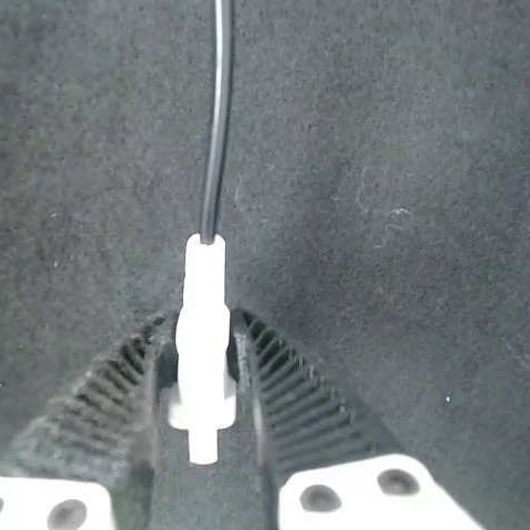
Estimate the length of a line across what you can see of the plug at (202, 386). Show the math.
Actual span: about 5.5 cm
Opposite edges: (202, 242), (202, 464)
Span in pixels = 464 - 242 = 222 px
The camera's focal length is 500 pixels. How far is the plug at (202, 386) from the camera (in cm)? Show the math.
Depth = focal length * actual span / span in pixels = 500 * 5.5 / 222 = 12.4 cm
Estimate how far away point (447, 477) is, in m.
0.16
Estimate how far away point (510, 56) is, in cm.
14.2
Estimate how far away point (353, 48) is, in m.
0.14
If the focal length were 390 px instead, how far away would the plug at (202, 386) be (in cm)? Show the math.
Depth = focal length * actual span / span in pixels = 390 * 5.5 / 222 = 9.7 cm
